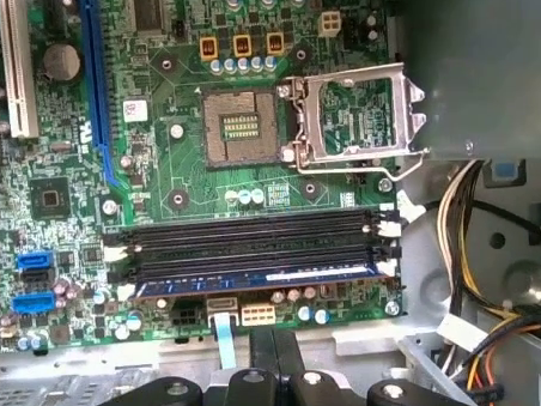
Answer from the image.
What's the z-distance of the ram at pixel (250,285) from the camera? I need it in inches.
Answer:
9.8 inches from the camera.
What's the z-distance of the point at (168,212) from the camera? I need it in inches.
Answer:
10.5 inches from the camera.
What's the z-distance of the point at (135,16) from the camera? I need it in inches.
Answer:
10.0 inches from the camera.
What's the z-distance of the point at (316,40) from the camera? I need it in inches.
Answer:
10.5 inches from the camera.
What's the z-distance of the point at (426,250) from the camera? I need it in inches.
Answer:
11.5 inches from the camera.
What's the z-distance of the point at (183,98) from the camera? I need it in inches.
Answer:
10.3 inches from the camera.
